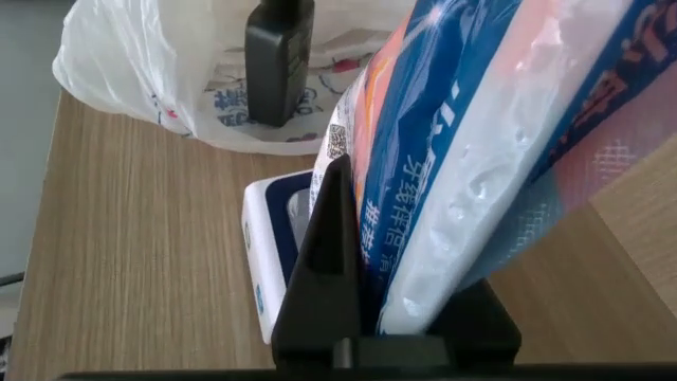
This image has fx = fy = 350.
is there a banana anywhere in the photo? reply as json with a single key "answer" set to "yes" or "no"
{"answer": "no"}
Between the point at pixel (277, 254) and the point at pixel (497, 148), how far is it in cm?
Approx. 17.7 cm
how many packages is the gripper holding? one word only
one
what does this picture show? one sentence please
a black gripper holds a shiny blue, white and orange plastic package over a wood-grain surface, with a white plastic bag, a black object and a white and blue item behind it.
Which of the point at pixel (497, 148) and the spot at (196, 49) is the camera farther from?
The spot at (196, 49)
Can you tell me which is farther away, the spot at (198, 175) or the point at pixel (277, 254)?
The spot at (198, 175)
Which would the camera see as farther away: the spot at (220, 125) or the spot at (38, 363)?
The spot at (220, 125)
